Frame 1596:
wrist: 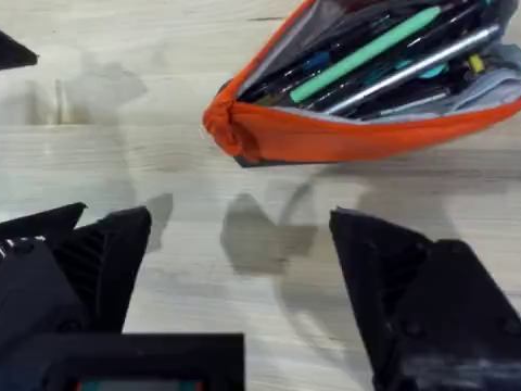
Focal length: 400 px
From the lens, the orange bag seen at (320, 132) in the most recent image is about 25.6 cm away.
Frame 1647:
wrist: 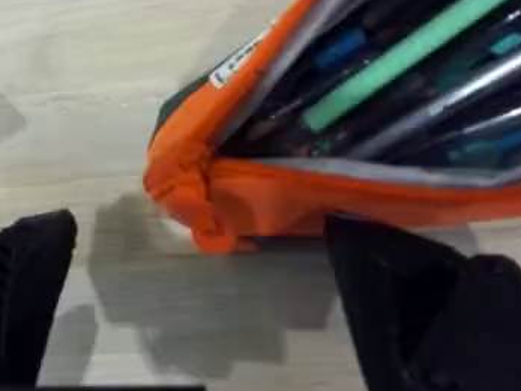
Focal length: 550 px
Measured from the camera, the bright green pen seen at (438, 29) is 21.3 cm away.
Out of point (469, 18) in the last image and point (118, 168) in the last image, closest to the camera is point (469, 18) in the last image.
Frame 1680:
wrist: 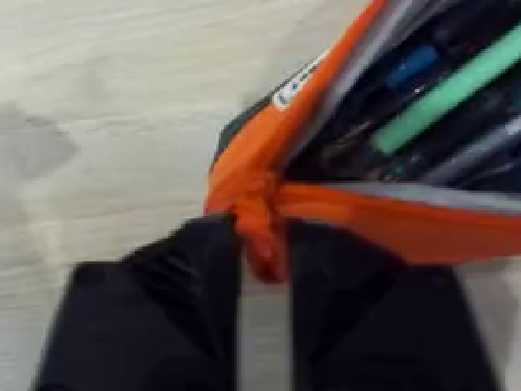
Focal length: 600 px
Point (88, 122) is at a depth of 29.5 cm.
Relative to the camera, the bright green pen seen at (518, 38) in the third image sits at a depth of 21.0 cm.
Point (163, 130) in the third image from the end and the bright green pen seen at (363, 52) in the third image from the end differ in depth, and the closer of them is the bright green pen seen at (363, 52) in the third image from the end.
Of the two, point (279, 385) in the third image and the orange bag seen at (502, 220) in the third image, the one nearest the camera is the orange bag seen at (502, 220) in the third image.
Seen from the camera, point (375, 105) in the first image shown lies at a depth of 30.7 cm.
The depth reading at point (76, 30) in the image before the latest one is 27.3 cm.
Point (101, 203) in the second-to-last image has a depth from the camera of 27.5 cm.
